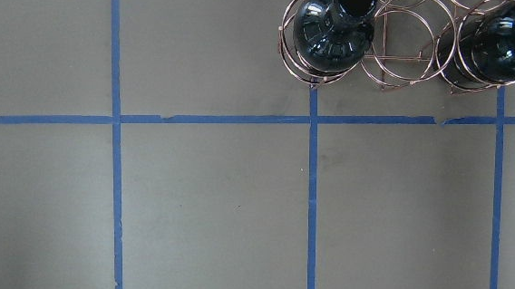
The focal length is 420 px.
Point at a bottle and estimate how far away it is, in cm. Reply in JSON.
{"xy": [340, 34], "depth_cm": 33.4}
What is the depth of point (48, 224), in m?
0.524
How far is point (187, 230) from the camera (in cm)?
52.9
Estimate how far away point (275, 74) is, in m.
0.520
